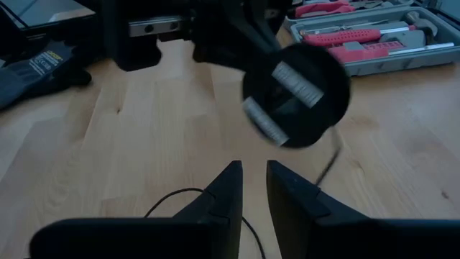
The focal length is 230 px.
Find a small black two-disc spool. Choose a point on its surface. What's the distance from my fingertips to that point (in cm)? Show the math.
Where the fingertips would meet: pixel (254, 169), depth ≈ 10.9 cm
Small black two-disc spool: pixel (296, 82), depth ≈ 14.7 cm
Forward = object depth - fingertip depth = 14.7 - 10.9 = 3.8 cm
Right of the fingertips ≈ 3.0 cm
Down from the fingertips ≈ -4.8 cm
Straight-line distance = √(forward² + right² + down²) = √(3.8² + 3.0² + (-4.8)²) = 6.8 cm
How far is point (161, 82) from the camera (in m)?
0.350
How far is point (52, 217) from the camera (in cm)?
22.8
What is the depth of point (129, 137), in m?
0.286
